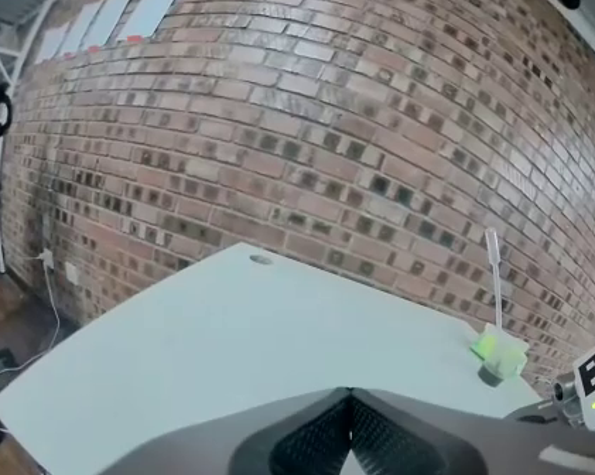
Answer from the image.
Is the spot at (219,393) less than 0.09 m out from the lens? no
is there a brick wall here yes
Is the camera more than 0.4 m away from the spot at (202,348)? no
